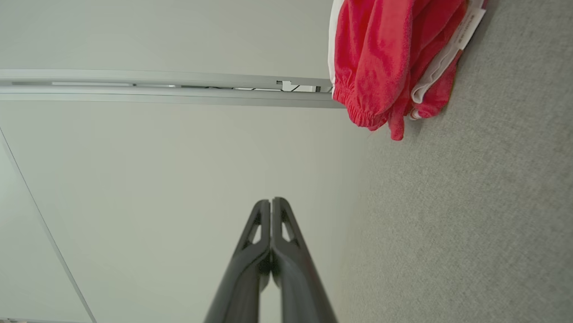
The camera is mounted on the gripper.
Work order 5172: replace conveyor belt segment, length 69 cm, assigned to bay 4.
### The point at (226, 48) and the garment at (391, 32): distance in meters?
0.457

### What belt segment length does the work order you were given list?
The work order lists a belt segment length of 69 cm.

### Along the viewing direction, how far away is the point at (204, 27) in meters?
0.548

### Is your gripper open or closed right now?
My gripper looks closed, with its fingertips together.

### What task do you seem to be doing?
Possibly handling or folding clothing.

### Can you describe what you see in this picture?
I see a bunched-up piece of red fabric with white trim on a grey textured surface, with pale panels alongside and my dark gripper pointing into the view.

